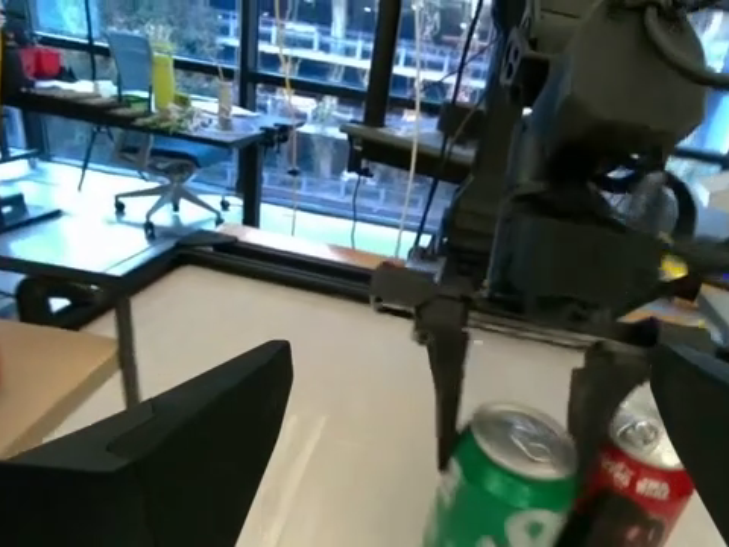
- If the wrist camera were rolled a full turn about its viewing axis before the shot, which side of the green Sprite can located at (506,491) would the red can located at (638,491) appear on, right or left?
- right
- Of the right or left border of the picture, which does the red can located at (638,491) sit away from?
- left
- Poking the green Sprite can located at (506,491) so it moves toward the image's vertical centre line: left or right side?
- right
